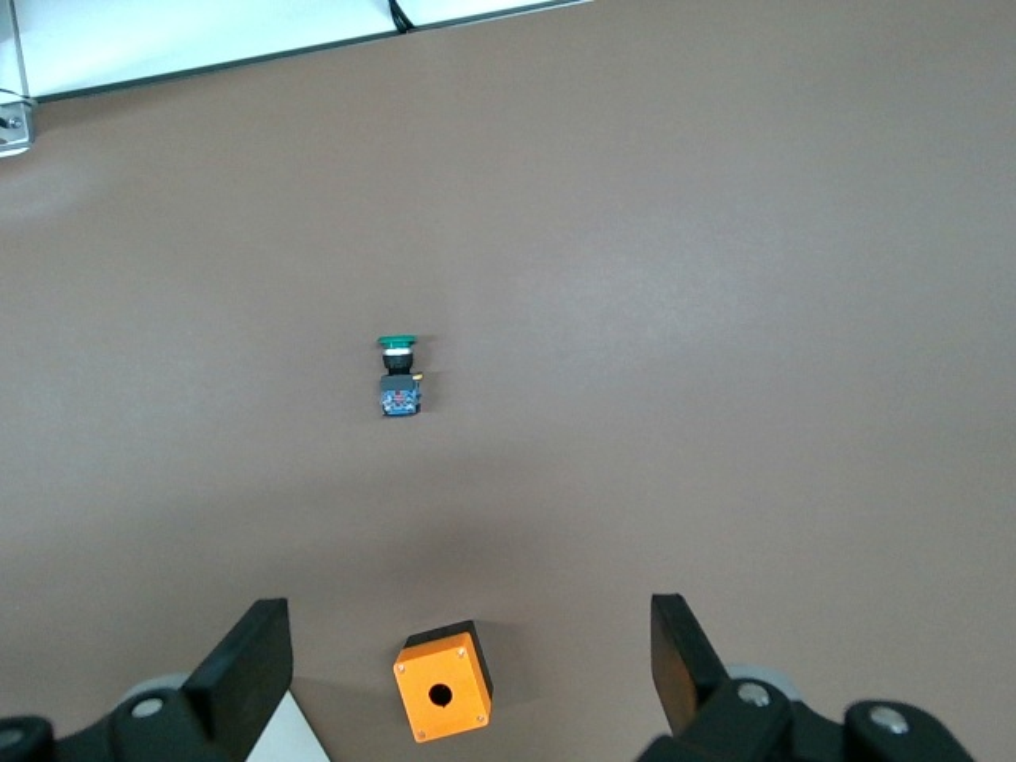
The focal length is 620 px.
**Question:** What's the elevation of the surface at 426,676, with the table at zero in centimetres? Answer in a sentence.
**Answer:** Relative to the table, the height of the surface at 426,676 is 6.4 centimetres.

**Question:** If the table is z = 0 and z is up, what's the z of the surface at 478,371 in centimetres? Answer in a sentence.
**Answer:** Relative to the table, the height of the surface at 478,371 is 0.0 centimetres.

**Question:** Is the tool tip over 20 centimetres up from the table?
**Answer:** Yes

